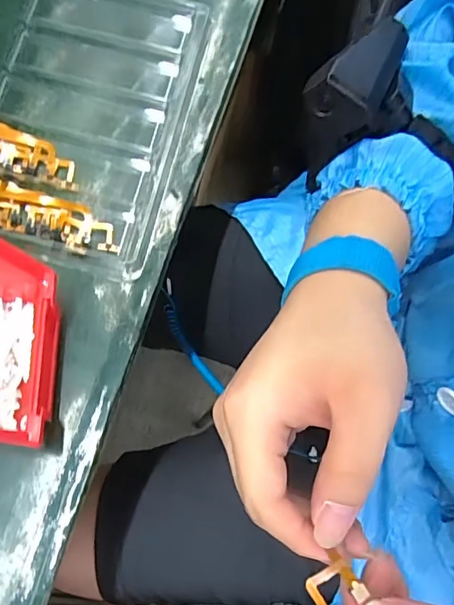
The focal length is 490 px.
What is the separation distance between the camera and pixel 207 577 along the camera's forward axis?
0.411 m

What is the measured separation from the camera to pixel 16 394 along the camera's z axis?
282mm

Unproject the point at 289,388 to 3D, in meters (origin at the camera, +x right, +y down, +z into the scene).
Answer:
(0.023, 0.036, 0.192)

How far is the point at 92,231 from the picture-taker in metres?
0.336

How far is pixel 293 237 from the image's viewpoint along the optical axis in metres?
0.498

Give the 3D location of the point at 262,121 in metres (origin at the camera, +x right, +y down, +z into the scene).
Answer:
(0.064, -0.399, 1.278)

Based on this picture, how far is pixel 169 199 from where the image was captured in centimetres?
36.0

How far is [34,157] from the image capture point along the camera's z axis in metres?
0.354

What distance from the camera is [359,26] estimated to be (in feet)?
3.074

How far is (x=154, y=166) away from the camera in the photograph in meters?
0.366

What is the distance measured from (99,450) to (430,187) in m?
0.229

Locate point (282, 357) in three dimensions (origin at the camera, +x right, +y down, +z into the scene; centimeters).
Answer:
(2.0, 2.5, 19.9)

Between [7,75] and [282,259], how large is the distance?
0.270 metres

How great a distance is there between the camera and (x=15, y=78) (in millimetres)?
375

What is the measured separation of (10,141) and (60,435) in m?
0.208
